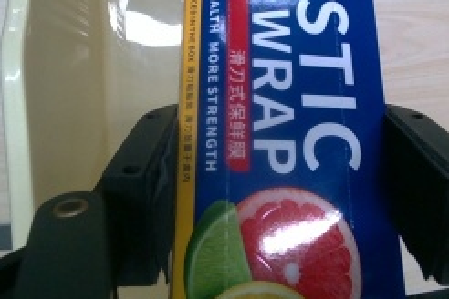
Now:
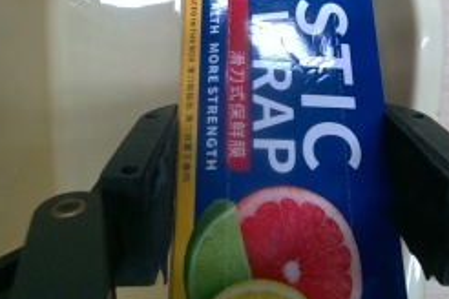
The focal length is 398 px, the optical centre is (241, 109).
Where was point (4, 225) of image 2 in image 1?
hidden
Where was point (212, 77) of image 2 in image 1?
moved
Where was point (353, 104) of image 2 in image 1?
moved
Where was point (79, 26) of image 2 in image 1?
[126, 64]
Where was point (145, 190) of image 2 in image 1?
on the gripper
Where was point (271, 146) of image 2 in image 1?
moved
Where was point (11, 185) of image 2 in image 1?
[88, 176]
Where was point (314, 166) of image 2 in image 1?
moved
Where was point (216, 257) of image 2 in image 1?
moved
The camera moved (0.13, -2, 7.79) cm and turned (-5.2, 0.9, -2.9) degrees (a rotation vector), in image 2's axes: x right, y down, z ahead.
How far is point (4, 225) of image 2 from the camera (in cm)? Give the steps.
Match in image 1: hidden, so can't triangulate
Depth ~ 17.8 cm
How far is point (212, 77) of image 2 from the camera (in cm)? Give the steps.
Match in image 1: it moved, so can't triangulate
Depth ~ 9.2 cm
